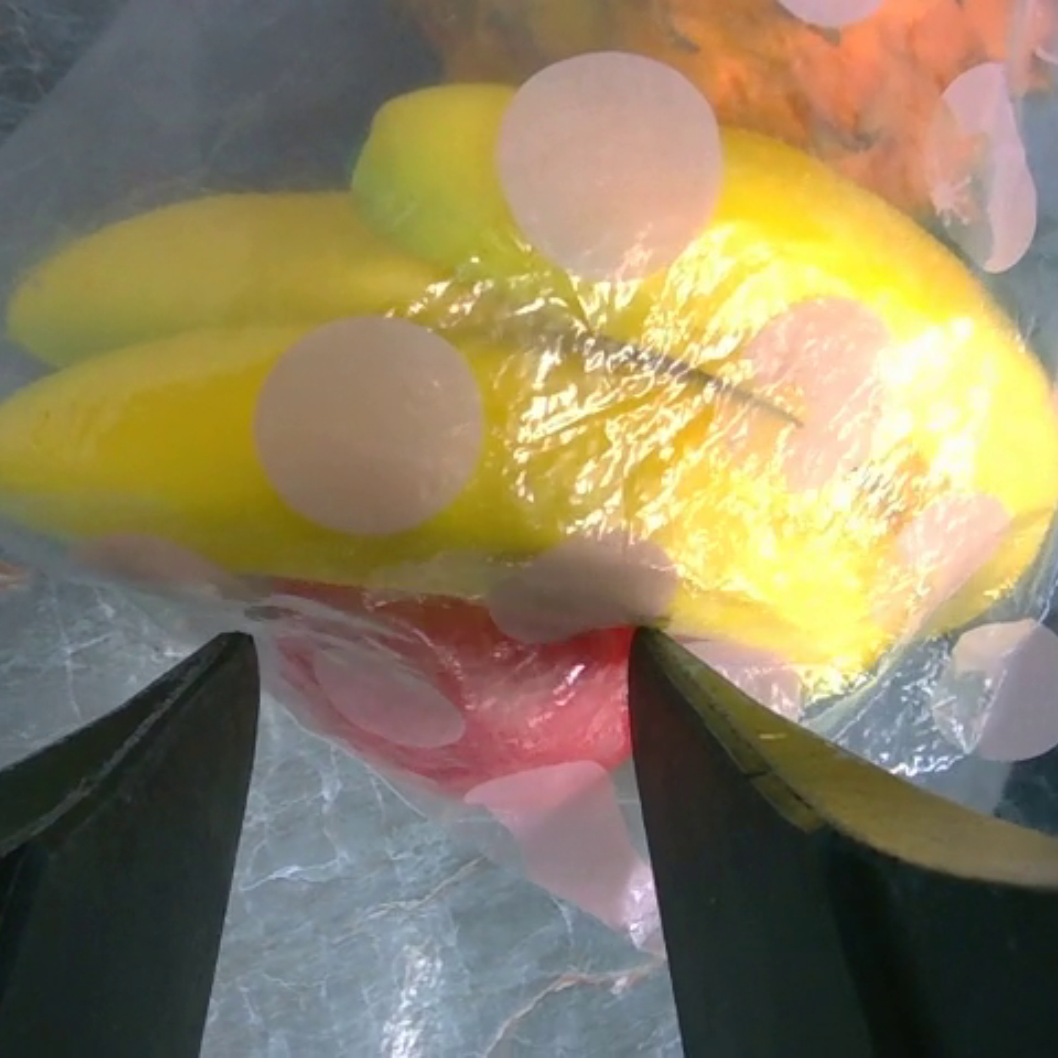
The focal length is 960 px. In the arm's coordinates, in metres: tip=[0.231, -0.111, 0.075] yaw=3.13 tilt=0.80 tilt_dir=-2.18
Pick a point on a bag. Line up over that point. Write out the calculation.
Bag: pixel (459, 331)
Going straight down, the gripper lands at: (439, 650)
Offset right in the image ≈ -0.010 m (measured parallel to the ground, though from here the point appears right of the landing spot)
Offset up in the image ≈ 0.050 m
Image right, in the arm's axes = (cos(yaw), sin(yaw)) = (cos(3.13), sin(3.13)) = (-1.000, 0.012)
Image up, in the arm's axes = (-sin(yaw), cos(yaw)) = (-0.012, -1.000)
Move = offset right · image right + offset up · image up = -0.010 · (-1.000, 0.012) + 0.050 · (-0.012, -1.000) = (0.009, -0.050) m
New position = tip + move = (0.231, -0.111) + (0.009, -0.050) = (0.240, -0.161) m
Distance to move = √(0.009² + (-0.050)²) = 0.051 m
Lined up before moving (within 0.02 m)? 0.051 ≥ 0.02, so no
